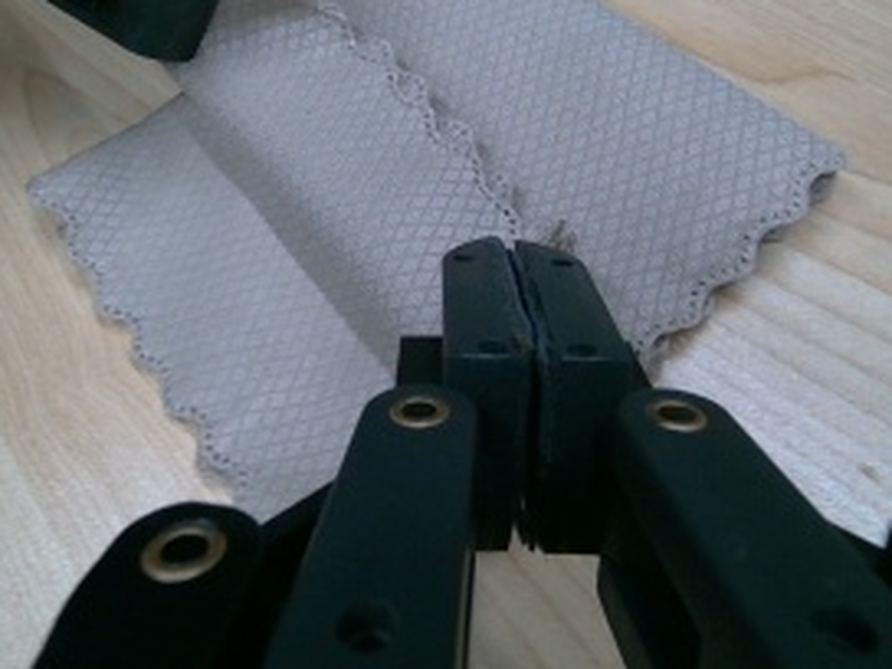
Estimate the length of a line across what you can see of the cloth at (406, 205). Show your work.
Physical size ≈ 11.6 cm
Endpoints: (191, 421), (604, 8)
Size in the image = √((604 − 191)² + (421 − 8)²) = 584 px
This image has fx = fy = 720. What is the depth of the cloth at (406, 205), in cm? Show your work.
Distance from the camera = focal length × physical size ÷ size in the image = 720 × 11.6 ÷ 584 = 14.3 cm
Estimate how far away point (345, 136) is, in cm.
14.0
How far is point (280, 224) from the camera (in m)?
0.14
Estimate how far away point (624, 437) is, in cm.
6.8
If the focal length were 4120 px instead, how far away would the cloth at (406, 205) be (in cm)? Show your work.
Distance from the camera = focal length × physical size ÷ size in the image = 4120 × 11.6 ÷ 584 = 81.8 cm
